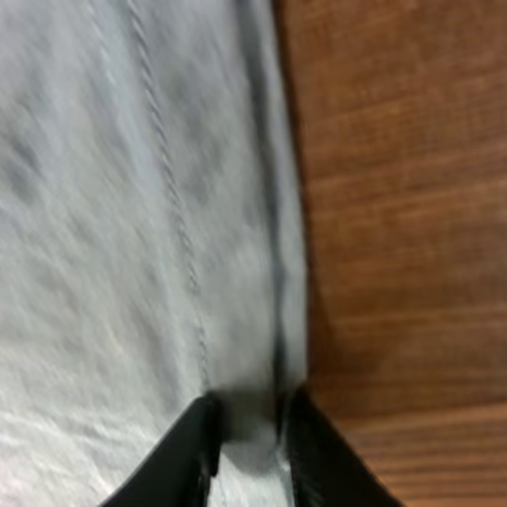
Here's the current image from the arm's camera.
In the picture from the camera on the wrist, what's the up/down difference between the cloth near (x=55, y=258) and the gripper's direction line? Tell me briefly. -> About 31 mm up.
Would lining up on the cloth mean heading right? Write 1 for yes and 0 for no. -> 0
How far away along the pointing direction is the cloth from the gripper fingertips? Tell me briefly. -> Approximately 13 mm.
